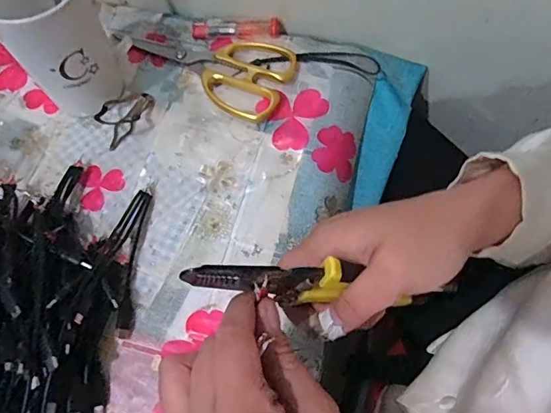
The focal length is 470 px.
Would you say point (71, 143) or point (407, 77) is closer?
point (71, 143)

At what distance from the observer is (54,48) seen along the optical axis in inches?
14.28

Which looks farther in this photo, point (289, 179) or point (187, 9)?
point (187, 9)

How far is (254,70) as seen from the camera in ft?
1.397

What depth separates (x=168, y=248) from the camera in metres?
0.374

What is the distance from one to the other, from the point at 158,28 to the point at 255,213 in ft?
0.722

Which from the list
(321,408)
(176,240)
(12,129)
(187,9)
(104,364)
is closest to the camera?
(321,408)

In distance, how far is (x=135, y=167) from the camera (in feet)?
1.322

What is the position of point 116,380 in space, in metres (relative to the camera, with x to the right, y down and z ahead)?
(-0.115, 0.126, 0.336)

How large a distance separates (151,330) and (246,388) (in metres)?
0.170

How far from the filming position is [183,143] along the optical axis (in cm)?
41.0

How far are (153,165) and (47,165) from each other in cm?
9.2

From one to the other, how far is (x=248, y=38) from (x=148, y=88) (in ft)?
0.350

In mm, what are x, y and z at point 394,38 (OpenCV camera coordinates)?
(114, -160, 443)

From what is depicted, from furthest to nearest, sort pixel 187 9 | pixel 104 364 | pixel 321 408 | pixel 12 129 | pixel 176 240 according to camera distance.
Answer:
pixel 187 9 > pixel 12 129 > pixel 176 240 > pixel 104 364 > pixel 321 408

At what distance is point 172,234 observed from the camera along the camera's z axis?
379 millimetres

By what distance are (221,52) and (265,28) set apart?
4.9 cm

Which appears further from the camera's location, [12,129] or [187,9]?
[187,9]

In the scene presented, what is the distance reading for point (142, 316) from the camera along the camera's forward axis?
13.89 inches

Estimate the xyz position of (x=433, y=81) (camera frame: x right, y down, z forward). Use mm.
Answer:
(163, -129, 482)

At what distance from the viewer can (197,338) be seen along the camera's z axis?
344 millimetres

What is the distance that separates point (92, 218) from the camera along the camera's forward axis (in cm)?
38.4

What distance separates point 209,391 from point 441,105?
1.350 feet
